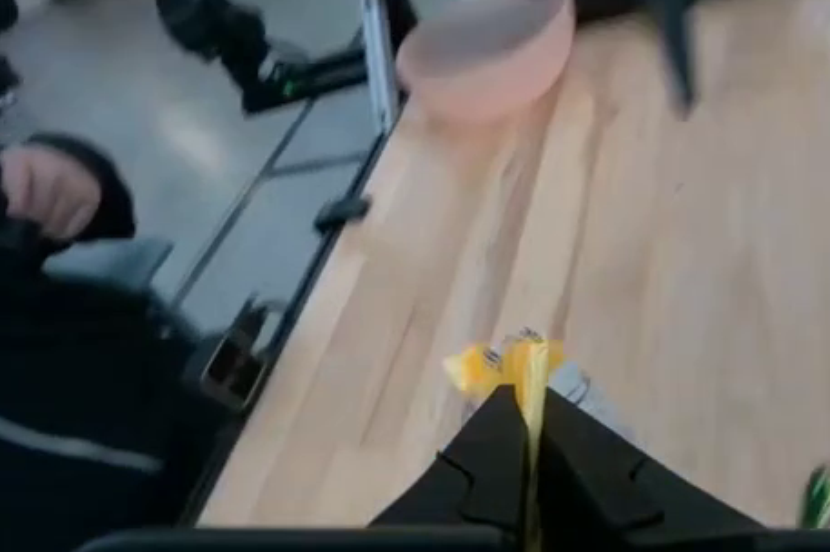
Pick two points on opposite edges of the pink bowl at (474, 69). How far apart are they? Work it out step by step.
Actual span ≈ 16.1 cm
Opposite edges: (414, 98), (573, 5)
Apparent span = √((573 - 414)² + (98 - 5)²) = 184 px
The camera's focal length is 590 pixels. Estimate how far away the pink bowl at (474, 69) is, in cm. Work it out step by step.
Depth = focal length × actual span / apparent span = 590 × 16.1 / 184 = 51.6 cm
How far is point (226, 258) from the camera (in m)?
2.199
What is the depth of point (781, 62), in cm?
43.6
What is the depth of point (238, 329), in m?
0.436
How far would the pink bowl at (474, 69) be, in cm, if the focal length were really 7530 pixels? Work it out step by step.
Depth = focal length × actual span / apparent span = 7530 × 16.1 / 184 = 658.9 cm
